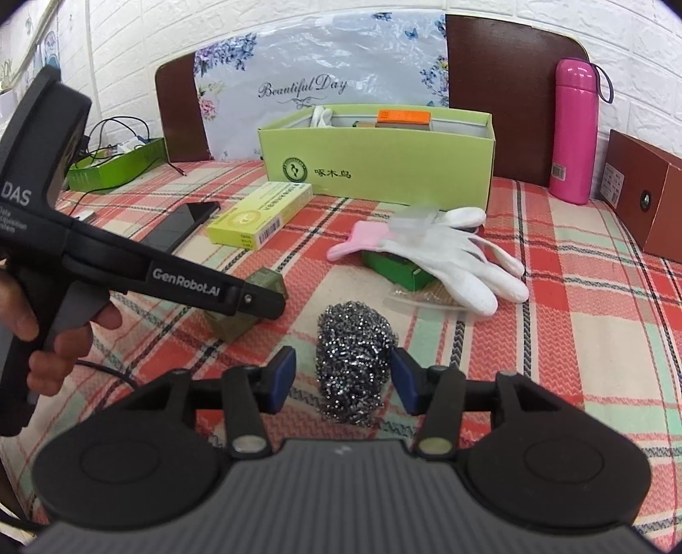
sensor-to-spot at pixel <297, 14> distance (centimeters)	39.5
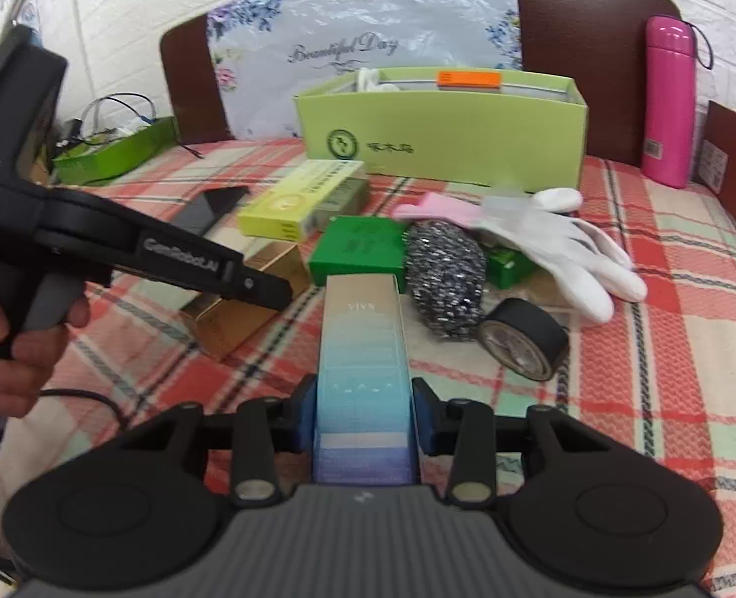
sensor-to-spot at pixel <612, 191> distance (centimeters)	29.1
